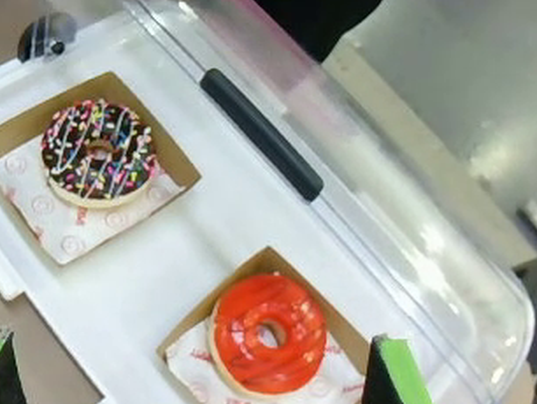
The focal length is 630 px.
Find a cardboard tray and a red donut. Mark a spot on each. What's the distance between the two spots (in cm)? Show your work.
Cardboard tray: pixel (267, 260), depth ≈ 49.5 cm
Red donut: pixel (271, 304), depth ≈ 47.1 cm
Offset across the image ≈ 3.0 cm
Depth offset = 49.5 - 47.1 = 2.4 cm
Distance = √(offset across the image² + depth offset²) = √(3.0² + 2.4²) = 3.8 cm
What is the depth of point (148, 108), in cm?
57.4
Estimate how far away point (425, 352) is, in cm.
51.0
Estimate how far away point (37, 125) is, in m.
0.527
